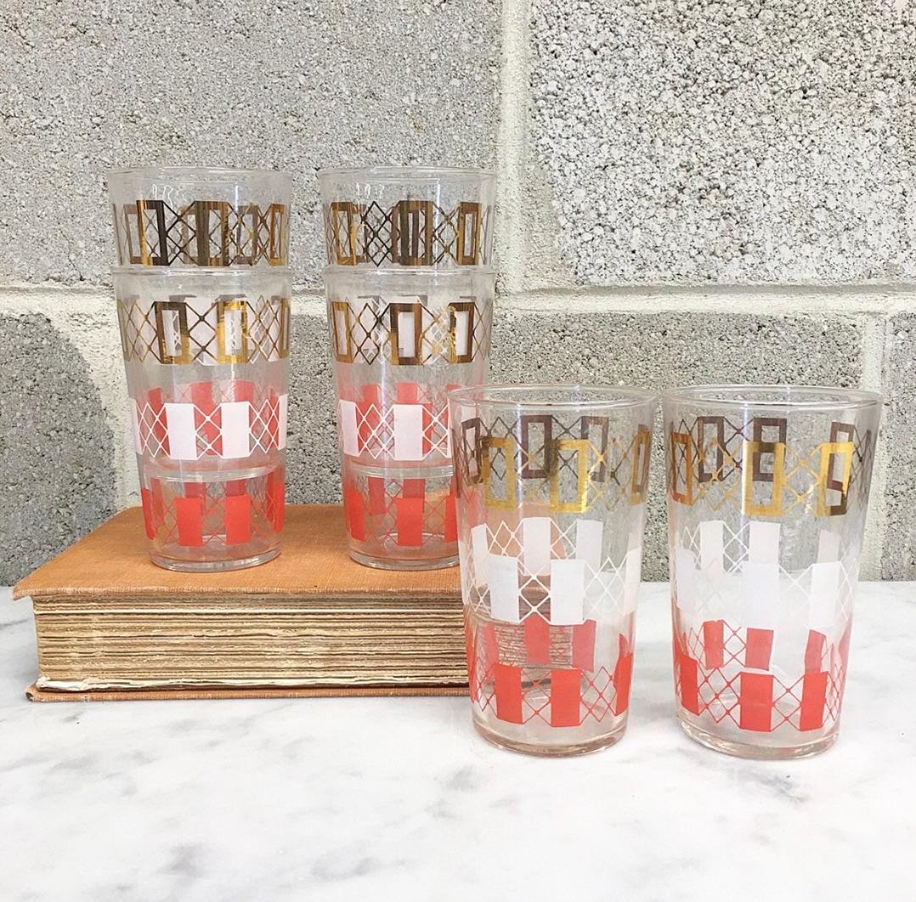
(1) distance the glass base at 756,749 and the old book at 241,623
a: 8 centimetres
b: 85 centimetres
c: 39 centimetres
d: 18 centimetres
Solution: d
(2) Work out how long the glass rim at 788,401 is.
a: 73 centimetres
b: 34 centimetres
c: 7 centimetres
d: 16 centimetres
Solution: c
(3) What is the length of the glass base at 756,749 at its widest or tallest, whichever is longer?
a: 5 centimetres
b: 3 centimetres
c: 7 centimetres
Solution: a
